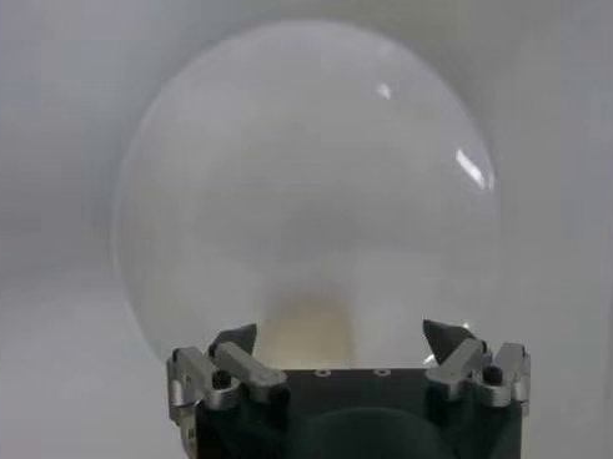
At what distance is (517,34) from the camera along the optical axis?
0.388 metres

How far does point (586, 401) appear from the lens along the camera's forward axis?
1.412 ft

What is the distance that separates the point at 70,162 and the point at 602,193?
49.9 centimetres

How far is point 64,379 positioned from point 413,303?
0.914 feet

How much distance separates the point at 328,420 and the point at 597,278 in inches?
16.75

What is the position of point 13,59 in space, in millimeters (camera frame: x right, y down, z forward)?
(-195, -113, 282)

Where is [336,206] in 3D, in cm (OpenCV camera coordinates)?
(2.5, -1.9, 34.1)

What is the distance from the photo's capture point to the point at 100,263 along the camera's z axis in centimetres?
30.0

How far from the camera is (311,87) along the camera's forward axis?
0.325m

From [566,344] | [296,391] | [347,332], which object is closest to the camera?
[296,391]

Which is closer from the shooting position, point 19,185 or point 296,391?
point 296,391

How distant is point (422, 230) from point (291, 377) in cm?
23.3

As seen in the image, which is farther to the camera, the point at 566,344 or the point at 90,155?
the point at 566,344

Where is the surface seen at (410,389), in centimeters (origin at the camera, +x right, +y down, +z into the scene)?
(3.9, 6.1, 15.3)

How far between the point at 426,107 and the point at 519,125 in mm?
116

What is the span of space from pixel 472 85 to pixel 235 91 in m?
0.220

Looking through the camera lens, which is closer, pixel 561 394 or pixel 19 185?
pixel 19 185

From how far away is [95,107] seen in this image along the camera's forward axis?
0.295 m

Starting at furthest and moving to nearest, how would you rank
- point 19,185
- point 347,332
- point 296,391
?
1. point 347,332
2. point 19,185
3. point 296,391

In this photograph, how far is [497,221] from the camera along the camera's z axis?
14.43 inches

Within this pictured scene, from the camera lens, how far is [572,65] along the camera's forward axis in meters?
0.407

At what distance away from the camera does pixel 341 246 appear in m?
0.344

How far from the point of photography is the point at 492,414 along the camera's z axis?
14.0cm
